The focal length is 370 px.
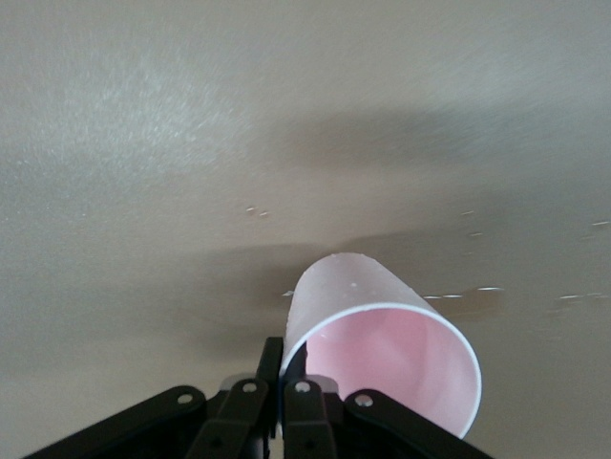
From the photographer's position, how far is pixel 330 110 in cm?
21.6

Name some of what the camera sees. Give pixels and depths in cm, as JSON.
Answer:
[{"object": "cup", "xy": [382, 335], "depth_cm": 21.6}]

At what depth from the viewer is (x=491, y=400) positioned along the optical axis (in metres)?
0.27

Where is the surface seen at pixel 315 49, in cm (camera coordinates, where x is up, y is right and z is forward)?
(10.3, 0.4, 20.7)

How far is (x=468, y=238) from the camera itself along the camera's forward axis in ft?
0.79

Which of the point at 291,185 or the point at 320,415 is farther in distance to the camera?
the point at 291,185

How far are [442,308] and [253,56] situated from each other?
199mm

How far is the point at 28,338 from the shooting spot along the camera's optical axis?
246 millimetres

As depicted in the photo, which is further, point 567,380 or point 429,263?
point 567,380

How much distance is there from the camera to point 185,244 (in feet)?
0.77

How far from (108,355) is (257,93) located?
200 mm

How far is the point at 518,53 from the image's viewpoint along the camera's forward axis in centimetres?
21.1

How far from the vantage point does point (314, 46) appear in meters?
0.21

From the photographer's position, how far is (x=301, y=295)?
0.19 m

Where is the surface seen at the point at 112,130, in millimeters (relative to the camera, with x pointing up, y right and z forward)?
(60, -114, 214)

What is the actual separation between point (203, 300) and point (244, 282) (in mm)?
30

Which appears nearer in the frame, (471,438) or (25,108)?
(25,108)

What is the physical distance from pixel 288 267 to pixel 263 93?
0.11 metres
